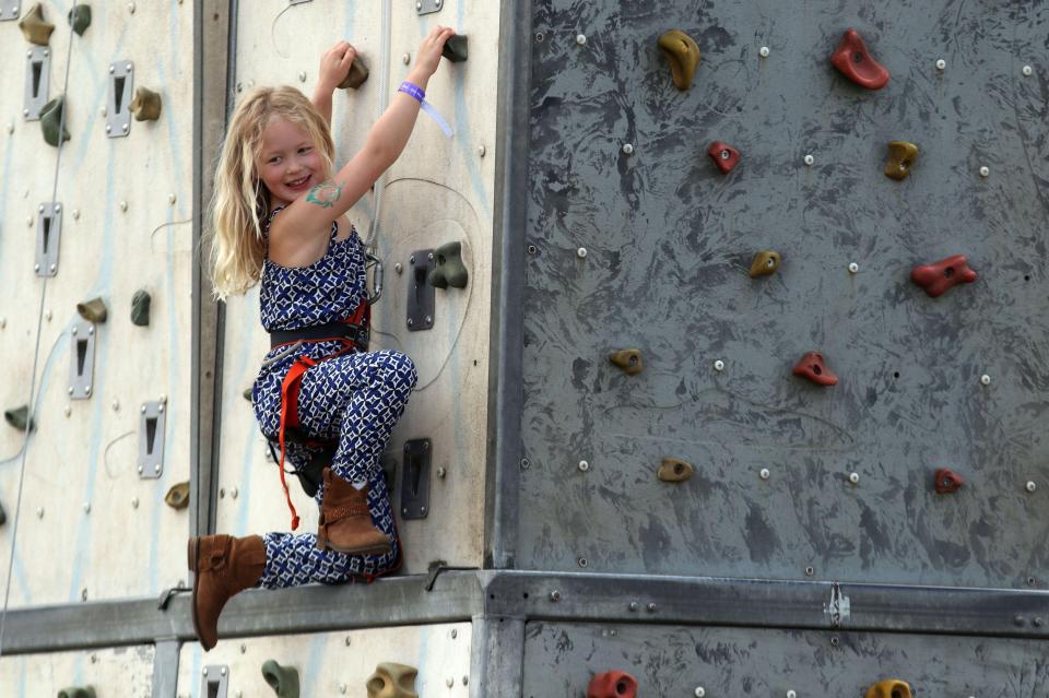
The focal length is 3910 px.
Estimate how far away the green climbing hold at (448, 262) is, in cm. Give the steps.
Edge pixels: (448, 243), (448, 288)
Real size ≈ 15.1 cm
Apparent size = 288 - 243 = 45 px
Distance from the camera = focal length × real size / apparent size = 3910 × 15.1 / 45 = 1312.0 cm
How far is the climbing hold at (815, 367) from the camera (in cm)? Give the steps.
Edge pixels: (795, 364), (837, 382)
Real size ≈ 15.3 cm
Apparent size = √((837 - 795)² + (382 - 364)²) = 46 px
Distance from the camera = focal length × real size / apparent size = 3910 × 15.3 / 46 = 1300.5 cm
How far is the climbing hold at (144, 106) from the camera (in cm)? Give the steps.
Edge pixels: (146, 87), (146, 121)
Real size ≈ 13.2 cm
Apparent size = 121 - 87 = 34 px
Distance from the camera = focal length × real size / apparent size = 3910 × 13.2 / 34 = 1518.0 cm
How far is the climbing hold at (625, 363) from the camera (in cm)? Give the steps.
Edge pixels: (609, 361), (642, 361)
Real size ≈ 10.7 cm
Apparent size = 642 - 609 = 33 px
Distance from the camera = focal length × real size / apparent size = 3910 × 10.7 / 33 = 1267.8 cm
